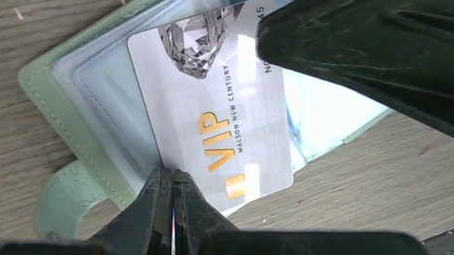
Operator: Tell me which way, left or right, the TCP should go for the card at <214, 99>.
Robot: right
Operator: how much further does the gripper need to advance to be level with the card at <214, 99>
[cm]
Robot: 1.8
